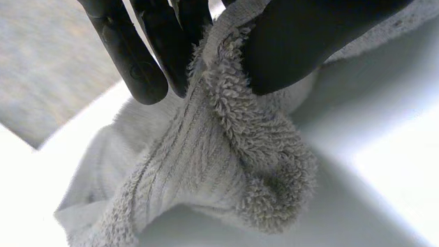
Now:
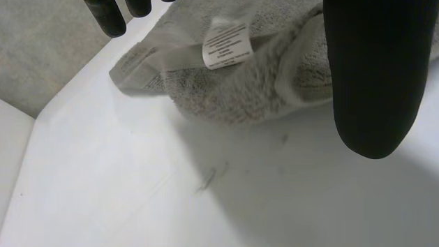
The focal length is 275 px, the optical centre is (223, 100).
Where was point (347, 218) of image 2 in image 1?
out of view
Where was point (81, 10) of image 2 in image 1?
[97, 51]
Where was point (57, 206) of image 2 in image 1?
out of view
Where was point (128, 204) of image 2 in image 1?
out of view
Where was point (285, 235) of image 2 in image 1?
out of view
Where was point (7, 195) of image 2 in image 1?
out of view
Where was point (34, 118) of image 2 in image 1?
[35, 149]
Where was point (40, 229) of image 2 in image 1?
out of view
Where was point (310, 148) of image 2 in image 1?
out of view
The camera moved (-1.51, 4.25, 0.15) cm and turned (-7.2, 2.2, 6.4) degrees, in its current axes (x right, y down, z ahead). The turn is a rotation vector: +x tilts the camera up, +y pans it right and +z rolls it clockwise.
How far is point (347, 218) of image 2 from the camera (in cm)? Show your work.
Same point in image 1: out of view, so can't triangulate
Depth ≈ 10.6 cm
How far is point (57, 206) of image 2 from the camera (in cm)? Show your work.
Same point in image 1: out of view, so can't triangulate
Depth ≈ 26.9 cm
